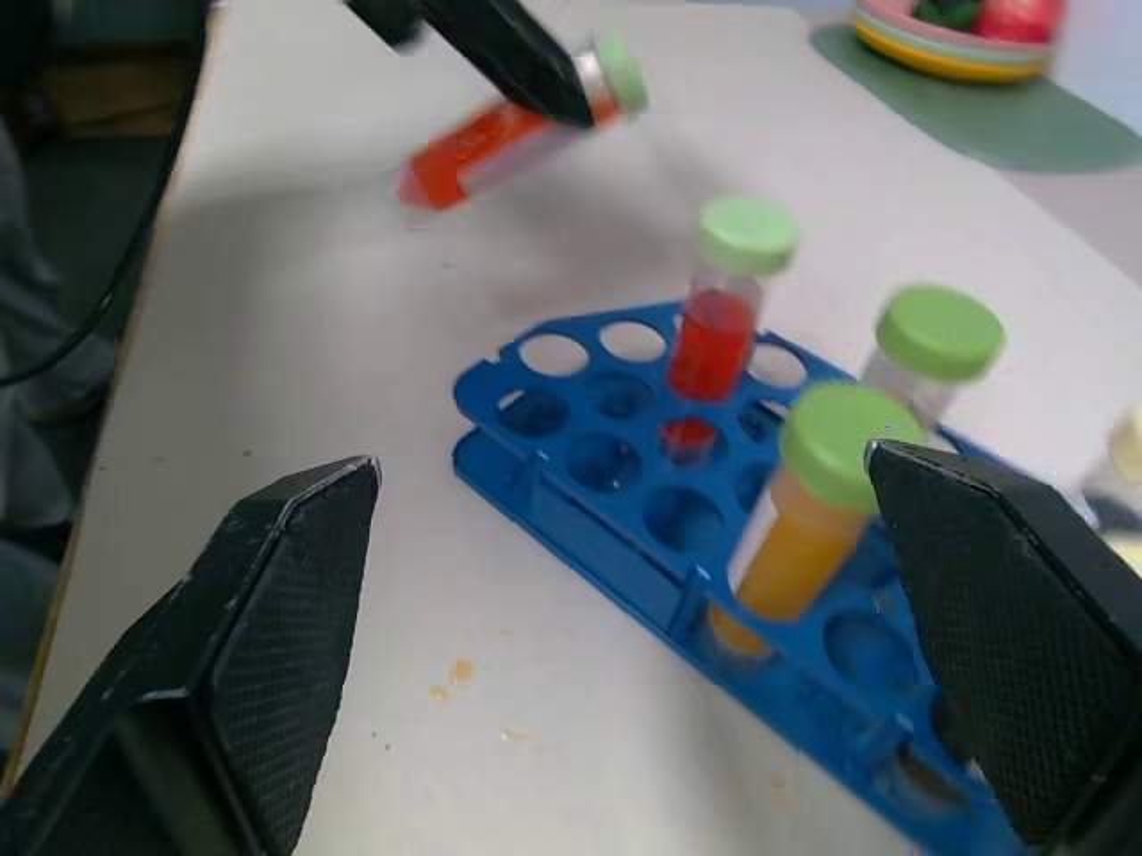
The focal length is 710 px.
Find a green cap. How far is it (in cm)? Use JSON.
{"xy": [937, 330], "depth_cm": 20.1}
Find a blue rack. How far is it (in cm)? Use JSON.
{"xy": [564, 453], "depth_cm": 25.1}
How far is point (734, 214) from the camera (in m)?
0.23
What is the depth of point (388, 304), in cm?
36.5
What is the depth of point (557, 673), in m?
0.24
